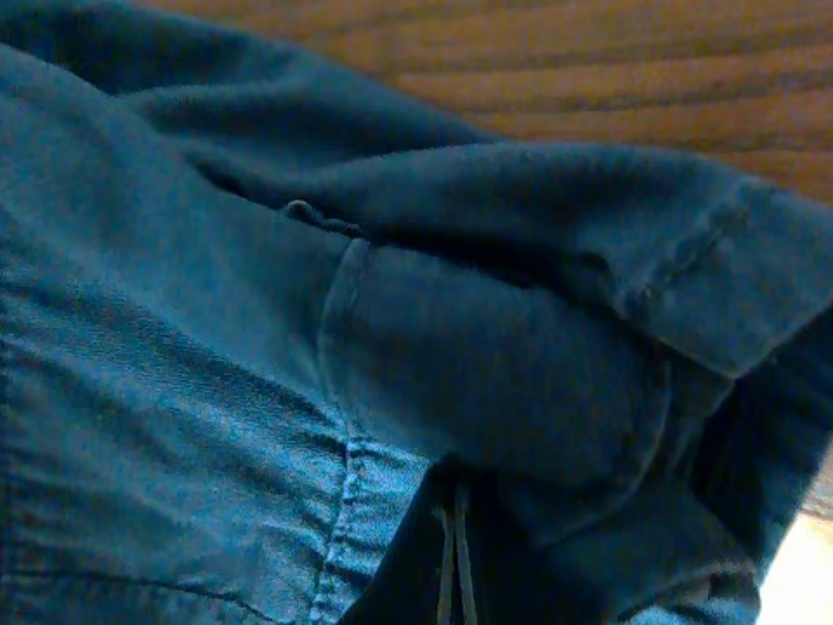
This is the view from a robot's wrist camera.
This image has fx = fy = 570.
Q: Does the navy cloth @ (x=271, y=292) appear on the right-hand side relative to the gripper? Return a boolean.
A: false
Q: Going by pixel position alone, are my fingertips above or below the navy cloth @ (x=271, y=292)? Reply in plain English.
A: The fingertips appear below the navy cloth @ (x=271, y=292) in the image.
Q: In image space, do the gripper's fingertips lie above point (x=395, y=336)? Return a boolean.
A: False.
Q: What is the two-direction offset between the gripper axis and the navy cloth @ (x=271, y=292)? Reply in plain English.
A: To center the navy cloth @ (x=271, y=292) on the tool axis, the gripper moves 3.0 cm to the left and 3.4 cm up.
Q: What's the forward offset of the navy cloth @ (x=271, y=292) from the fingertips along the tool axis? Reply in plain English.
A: Moving straight along its axis, the tool tip reaches the level of the navy cloth @ (x=271, y=292) after 1.6 cm.
